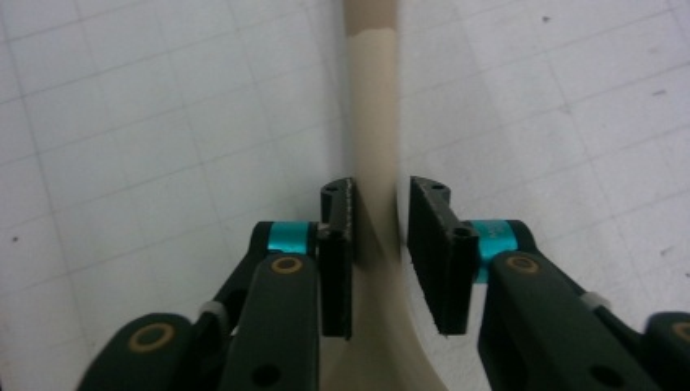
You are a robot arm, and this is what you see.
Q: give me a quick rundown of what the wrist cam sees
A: A black two-finger gripper with teal bands reaches in from the bottom of the frame. A smooth beige handle-like object runs up the middle between its fingers, widening toward the bottom and darker at the top. The surface underneath is white with a faint grid and a few dark specks.
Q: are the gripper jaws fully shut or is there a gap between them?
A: There's a gap between the jaws.
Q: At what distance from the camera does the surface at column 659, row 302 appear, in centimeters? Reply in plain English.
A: Looking through the camera, the surface at column 659, row 302 is about 11 cm away.
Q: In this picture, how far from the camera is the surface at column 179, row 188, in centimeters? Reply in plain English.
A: The depth at the surface at column 179, row 188 is 11 cm.
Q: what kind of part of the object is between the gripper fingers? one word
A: Handle
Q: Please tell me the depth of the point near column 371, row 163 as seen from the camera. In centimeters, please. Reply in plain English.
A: The distance from the camera to the point near column 371, row 163 is 10 cm.
